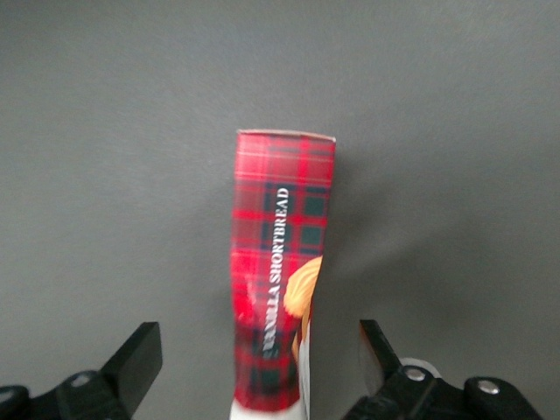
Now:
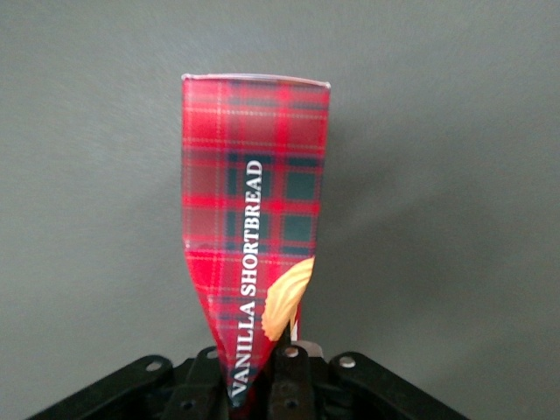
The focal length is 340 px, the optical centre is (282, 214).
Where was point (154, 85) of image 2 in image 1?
[189, 132]
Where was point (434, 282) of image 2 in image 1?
[438, 308]
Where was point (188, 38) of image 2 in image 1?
[219, 94]
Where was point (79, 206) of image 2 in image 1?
[120, 235]
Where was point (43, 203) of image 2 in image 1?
[90, 232]
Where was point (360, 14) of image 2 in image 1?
[363, 73]
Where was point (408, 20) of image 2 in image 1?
[405, 77]
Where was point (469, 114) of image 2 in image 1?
[463, 155]
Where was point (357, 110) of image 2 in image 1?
[363, 153]
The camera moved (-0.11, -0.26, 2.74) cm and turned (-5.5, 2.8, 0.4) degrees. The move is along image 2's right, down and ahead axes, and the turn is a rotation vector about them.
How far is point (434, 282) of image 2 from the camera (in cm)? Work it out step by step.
Match in image 1: (438, 308)
Lens distortion: small
Without the rotation = (438, 308) rotated by (5.5, -2.8, -0.4) degrees = (416, 271)
Parallax in x = 416 - 434 = -18 px
Pixels from centre = 416 - 282 = 134 px
Depth = (focal length * move right - pixels from centre * move ahead) / parallax = (340 * (-0.11) - 134 * 2.74) / (-18) = (-37.4 - 367.16) / (-18) = -404.56 / (-18) = 22.5 cm
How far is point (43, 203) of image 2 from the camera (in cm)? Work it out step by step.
Match in image 1: (90, 232)
Lens distortion: small
Without the rotation = (90, 232) rotated by (5.5, -2.8, -0.4) degrees = (68, 201)
Parallax in x = 68 - 43 = 25 px
Pixels from centre = 68 - 282 = -214 px
Depth = (focal length * move right - pixels from centre * move ahead) / parallax = (340 * (-0.11) - (-214) * 2.74) / 25 = (-37.4 - (-586.36)) / 25 = 548.96 / 25 = 22.0 cm
